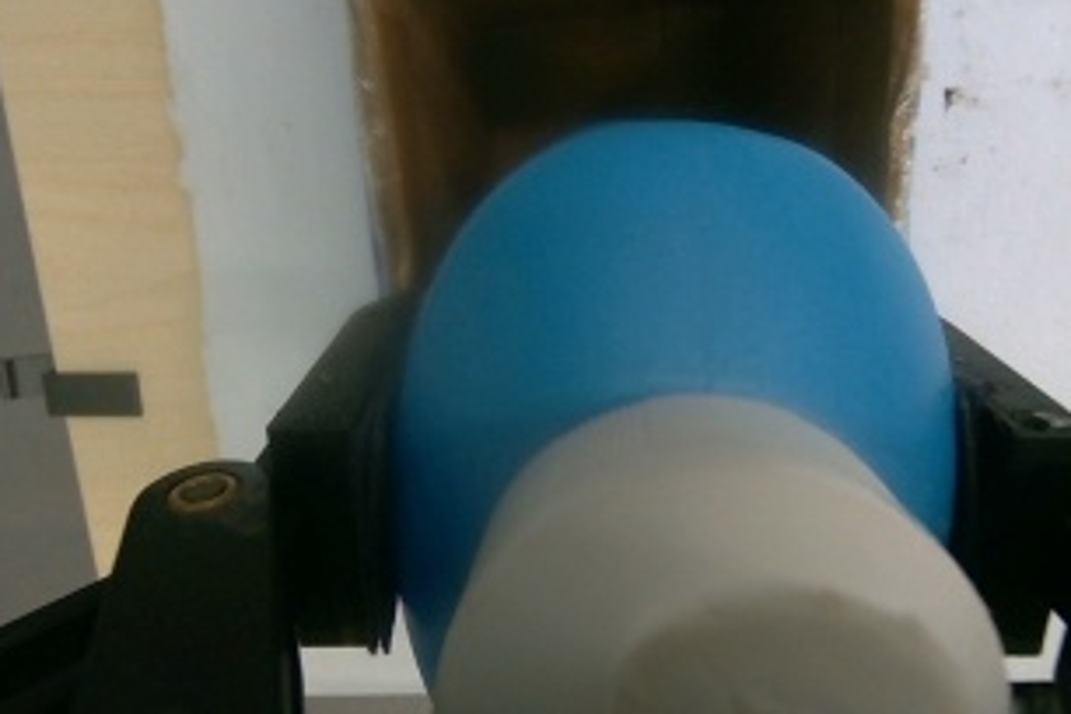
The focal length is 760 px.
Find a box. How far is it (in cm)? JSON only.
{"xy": [705, 22], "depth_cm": 28.8}
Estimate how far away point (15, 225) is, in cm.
101.3
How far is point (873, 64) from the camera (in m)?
0.143
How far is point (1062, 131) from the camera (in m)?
0.291
